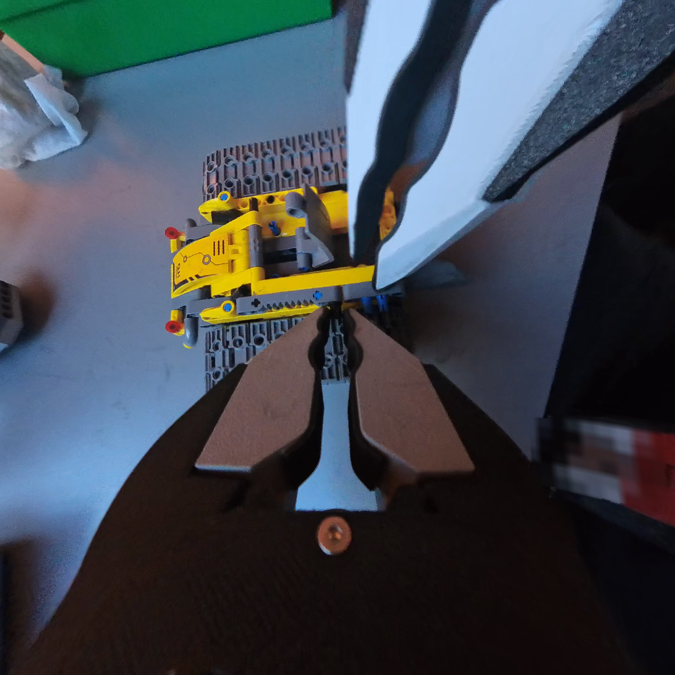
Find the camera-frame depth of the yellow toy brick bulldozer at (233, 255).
0.151 metres.
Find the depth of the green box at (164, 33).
0.240 metres.
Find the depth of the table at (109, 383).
0.218 metres.
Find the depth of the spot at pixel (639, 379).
0.241 metres.
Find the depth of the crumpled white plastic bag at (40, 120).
0.247 metres.
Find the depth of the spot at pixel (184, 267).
0.159 metres.
